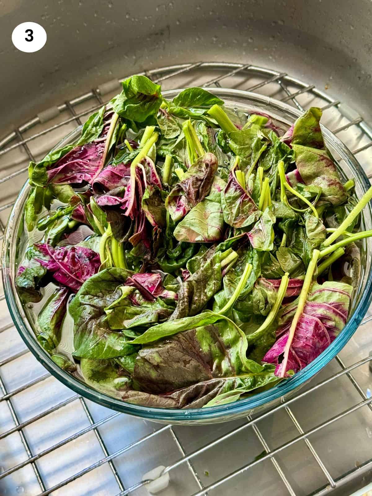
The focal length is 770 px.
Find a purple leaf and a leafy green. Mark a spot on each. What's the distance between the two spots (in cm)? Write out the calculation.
Purple leaf: at (311, 325), depth: about 51.6 cm
Leafy green: at (197, 355), depth: about 51.2 cm
Difference across the image: about 7.9 cm
Depth difference = 51.6 - 51.2 = 0.4 cm
Distance = sqrt(difference across the image^2 + depth difference^2) = sqrt(7.9^2 + 0.4^2) = 7.9 cm
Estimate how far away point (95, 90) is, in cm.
76.0
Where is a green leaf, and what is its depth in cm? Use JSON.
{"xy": [207, 391], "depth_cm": 50.7}
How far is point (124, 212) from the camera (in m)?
0.568
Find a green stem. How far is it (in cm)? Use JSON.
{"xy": [300, 308], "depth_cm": 52.2}
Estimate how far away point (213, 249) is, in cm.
54.4
